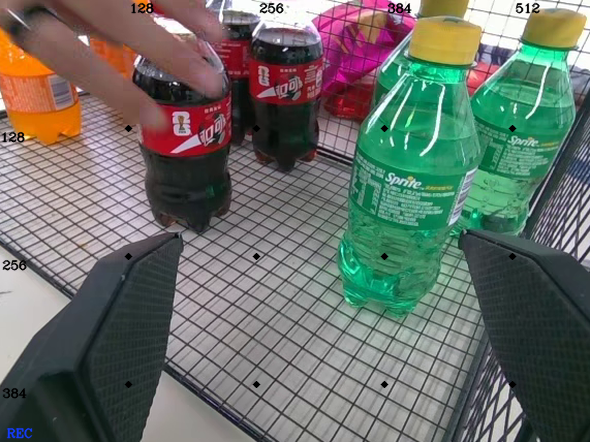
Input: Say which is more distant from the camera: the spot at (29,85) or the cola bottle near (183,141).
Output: the spot at (29,85)
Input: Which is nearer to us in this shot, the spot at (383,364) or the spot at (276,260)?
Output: the spot at (383,364)
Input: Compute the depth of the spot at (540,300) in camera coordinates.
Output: 73 millimeters
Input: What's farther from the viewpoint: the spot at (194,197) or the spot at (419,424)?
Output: the spot at (194,197)
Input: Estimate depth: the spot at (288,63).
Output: 318 millimeters
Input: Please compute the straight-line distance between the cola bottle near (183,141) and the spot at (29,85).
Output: 190 millimeters
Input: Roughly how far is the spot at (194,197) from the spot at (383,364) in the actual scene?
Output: 168 millimeters
